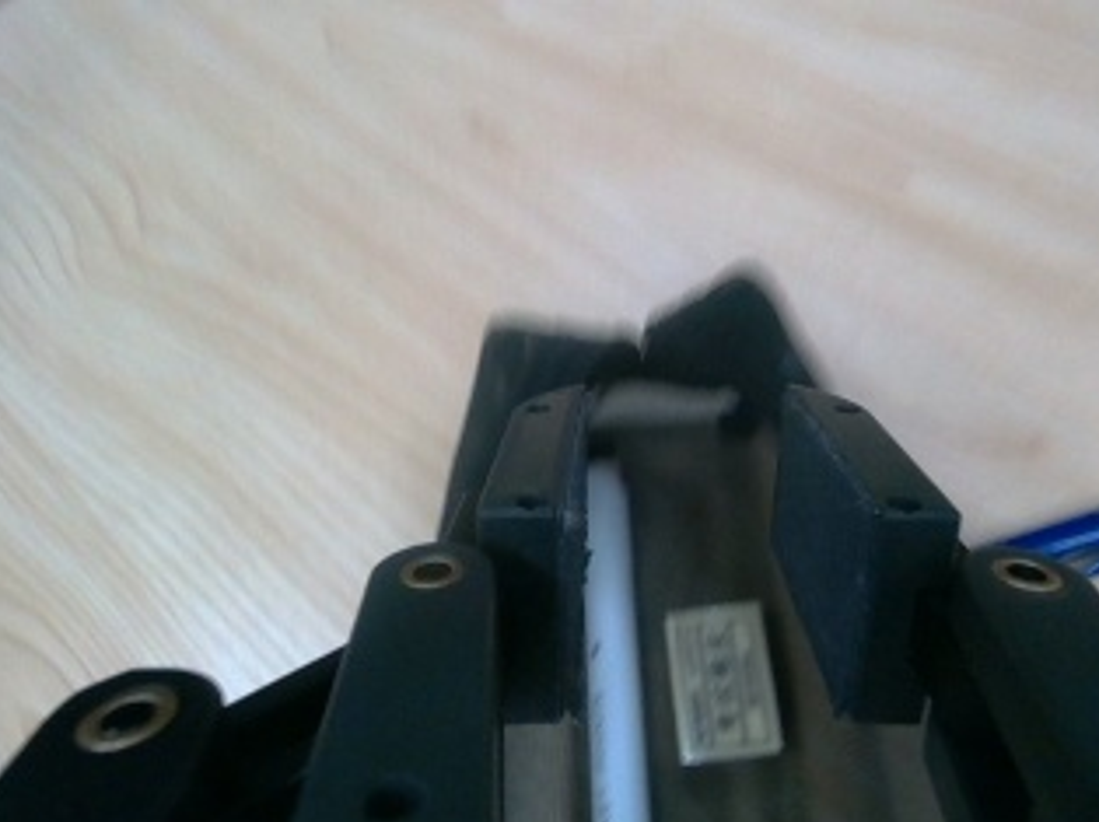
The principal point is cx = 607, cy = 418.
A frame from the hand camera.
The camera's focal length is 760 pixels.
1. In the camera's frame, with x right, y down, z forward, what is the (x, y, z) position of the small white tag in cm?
(2.8, 6.6, 18.0)
